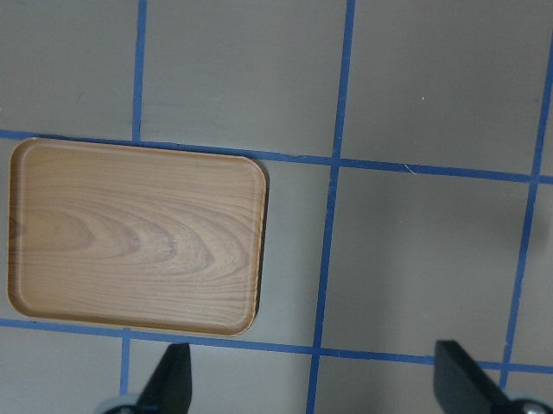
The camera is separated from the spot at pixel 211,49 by 47.5 cm.
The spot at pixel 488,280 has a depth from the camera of 50.0 cm.
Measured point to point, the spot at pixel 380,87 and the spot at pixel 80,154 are 37.1 cm apart.
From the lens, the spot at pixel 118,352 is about 51.4 cm away.
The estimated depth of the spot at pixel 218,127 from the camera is 48.4 cm.
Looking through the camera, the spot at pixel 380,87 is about 47.8 cm away.
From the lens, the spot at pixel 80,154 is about 48.8 cm away.
